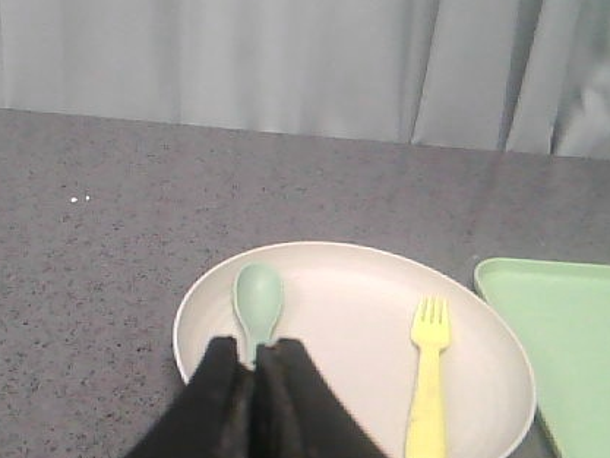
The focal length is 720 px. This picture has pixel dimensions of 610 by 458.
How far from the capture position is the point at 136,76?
748mm

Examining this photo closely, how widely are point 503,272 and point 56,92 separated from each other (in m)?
0.486

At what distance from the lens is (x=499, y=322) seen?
0.492 m

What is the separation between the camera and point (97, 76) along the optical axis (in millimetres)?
743

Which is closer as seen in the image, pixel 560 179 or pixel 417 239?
pixel 417 239

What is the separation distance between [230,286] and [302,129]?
339mm

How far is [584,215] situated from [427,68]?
0.717 feet

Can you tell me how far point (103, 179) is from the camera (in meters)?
0.649

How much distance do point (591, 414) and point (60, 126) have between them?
1.826 feet

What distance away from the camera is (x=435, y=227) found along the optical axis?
0.655 meters

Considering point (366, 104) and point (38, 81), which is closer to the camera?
point (38, 81)

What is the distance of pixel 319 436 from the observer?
8.6cm

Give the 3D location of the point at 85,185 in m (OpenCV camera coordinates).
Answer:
(-0.198, -0.040, 0.637)

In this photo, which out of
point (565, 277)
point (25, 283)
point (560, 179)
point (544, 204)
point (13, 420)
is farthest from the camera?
point (560, 179)

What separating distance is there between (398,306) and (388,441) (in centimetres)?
12.4

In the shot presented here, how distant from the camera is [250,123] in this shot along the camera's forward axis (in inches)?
31.11

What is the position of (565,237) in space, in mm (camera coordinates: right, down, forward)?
(236, 8, 670)

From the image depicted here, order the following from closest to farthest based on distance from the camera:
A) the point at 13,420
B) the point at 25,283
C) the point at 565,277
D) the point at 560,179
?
the point at 13,420 → the point at 25,283 → the point at 565,277 → the point at 560,179

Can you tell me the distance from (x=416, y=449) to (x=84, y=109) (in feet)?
1.728

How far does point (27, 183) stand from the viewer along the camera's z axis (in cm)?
62.4

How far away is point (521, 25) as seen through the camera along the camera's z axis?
2.489 ft

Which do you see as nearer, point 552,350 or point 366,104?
point 552,350

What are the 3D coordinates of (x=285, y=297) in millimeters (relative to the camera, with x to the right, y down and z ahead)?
(-14, 50, 518)
